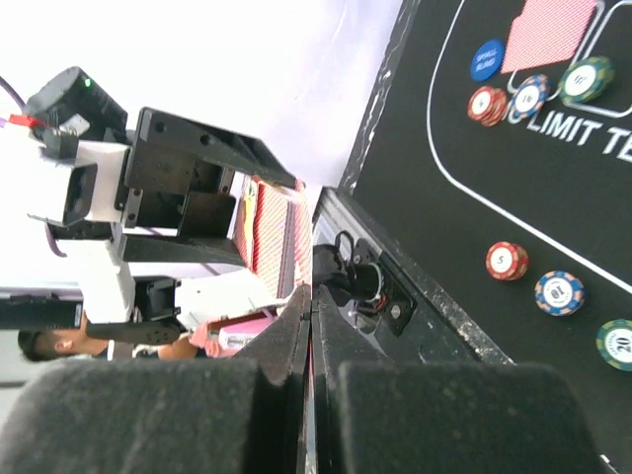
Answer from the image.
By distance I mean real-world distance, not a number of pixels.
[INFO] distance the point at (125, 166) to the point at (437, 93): 0.462m
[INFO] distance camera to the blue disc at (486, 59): 0.484m
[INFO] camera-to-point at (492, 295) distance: 0.448m
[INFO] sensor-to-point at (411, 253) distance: 0.593m
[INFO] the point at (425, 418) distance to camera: 0.031m
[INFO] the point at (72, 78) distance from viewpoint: 0.278m
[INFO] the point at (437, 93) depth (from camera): 0.571m
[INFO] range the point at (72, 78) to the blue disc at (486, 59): 0.456m
